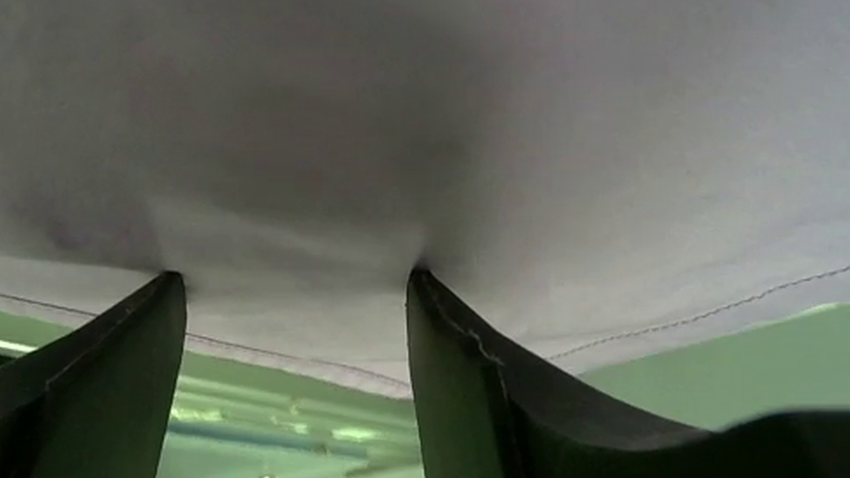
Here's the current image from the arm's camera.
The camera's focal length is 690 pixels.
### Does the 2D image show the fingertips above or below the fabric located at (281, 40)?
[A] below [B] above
A

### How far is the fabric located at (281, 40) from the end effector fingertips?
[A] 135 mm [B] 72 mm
B

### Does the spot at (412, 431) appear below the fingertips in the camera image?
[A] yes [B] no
A

